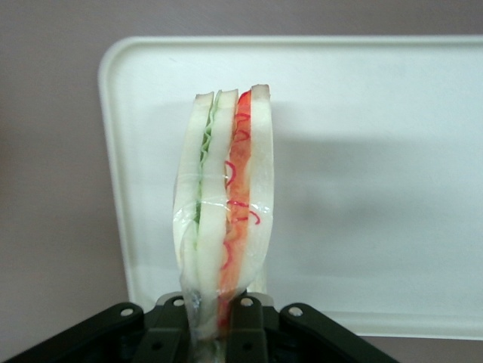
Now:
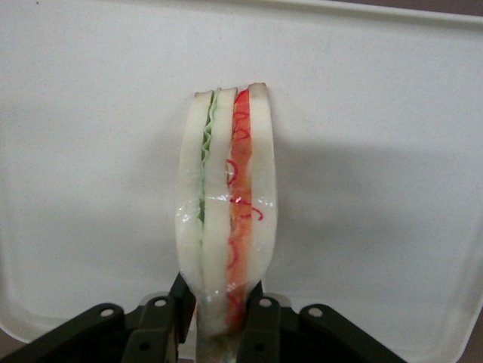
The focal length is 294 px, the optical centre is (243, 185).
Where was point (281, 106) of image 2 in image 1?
[367, 121]
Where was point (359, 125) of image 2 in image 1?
[432, 131]
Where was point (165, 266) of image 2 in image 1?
[270, 257]
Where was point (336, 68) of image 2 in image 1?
[412, 87]
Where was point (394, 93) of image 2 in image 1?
[461, 103]
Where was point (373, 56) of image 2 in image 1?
[442, 75]
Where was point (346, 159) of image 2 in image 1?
[421, 159]
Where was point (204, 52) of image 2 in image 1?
[305, 85]
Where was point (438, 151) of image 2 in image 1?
out of view
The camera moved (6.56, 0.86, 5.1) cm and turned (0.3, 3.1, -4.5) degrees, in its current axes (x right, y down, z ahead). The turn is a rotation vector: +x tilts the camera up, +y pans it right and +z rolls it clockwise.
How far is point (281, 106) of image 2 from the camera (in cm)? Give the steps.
Same point in image 1: (367, 121)
Lens distortion: small
With the camera's turn undone = (367, 121) rotated by (-0.3, -3.1, 4.5) degrees = (353, 133)
Disparity in x = 353 - 281 = 72 px
Pixels from centre = 353 - 243 = 110 px
Depth = (focal length * move right - pixels from centre * move ahead) / disparity = (294 * 6.56 - 110 * 5.1) / 72 = (1928.64 - 561) / 72 = 1367.64 / 72 = 19.0 cm
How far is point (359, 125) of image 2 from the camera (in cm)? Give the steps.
Same point in image 1: (432, 131)
Lens distortion: small
With the camera's turn undone = (432, 131) rotated by (-0.3, -3.1, 4.5) degrees = (414, 148)
Disparity in x = 414 - 359 = 55 px
Pixels from centre = 414 - 243 = 171 px
Depth = (focal length * move right - pixels from centre * move ahead) / disparity = (294 * 6.56 - 171 * 5.1) / 55 = (1928.64 - 872.1) / 55 = 1056.54 / 55 = 19.2 cm
